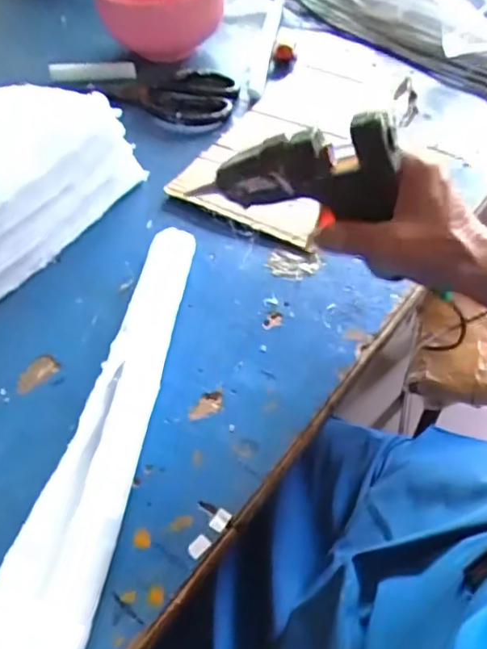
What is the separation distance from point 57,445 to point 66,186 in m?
0.213

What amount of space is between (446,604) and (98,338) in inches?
10.98

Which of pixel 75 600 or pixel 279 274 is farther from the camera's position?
pixel 279 274

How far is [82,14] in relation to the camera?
720 millimetres

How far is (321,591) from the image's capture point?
0.362 metres

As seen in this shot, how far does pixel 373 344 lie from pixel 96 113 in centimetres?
29.1

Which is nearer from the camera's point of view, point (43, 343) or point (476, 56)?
point (43, 343)

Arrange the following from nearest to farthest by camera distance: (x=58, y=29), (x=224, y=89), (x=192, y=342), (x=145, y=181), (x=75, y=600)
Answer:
(x=75, y=600) → (x=192, y=342) → (x=145, y=181) → (x=224, y=89) → (x=58, y=29)

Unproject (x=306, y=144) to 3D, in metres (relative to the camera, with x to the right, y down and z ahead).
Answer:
(0.035, -0.100, 0.324)

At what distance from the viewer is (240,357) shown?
38.9cm

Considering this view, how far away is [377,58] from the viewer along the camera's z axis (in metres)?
0.651

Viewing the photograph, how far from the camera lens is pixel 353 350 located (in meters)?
0.389

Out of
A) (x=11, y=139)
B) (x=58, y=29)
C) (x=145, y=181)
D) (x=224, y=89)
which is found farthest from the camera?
(x=58, y=29)

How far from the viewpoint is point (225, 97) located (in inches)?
23.46

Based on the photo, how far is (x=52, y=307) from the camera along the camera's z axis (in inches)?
16.77

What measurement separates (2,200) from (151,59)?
32.4 cm

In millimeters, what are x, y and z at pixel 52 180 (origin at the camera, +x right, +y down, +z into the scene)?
(-147, -110, 444)

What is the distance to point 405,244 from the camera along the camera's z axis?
324mm

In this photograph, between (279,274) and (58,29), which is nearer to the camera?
(279,274)

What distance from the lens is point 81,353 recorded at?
399mm

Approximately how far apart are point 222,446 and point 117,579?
9.7cm

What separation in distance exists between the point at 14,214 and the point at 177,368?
0.172 metres

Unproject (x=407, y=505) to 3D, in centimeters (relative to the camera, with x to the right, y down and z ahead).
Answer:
(12.0, 13.3, 40.5)
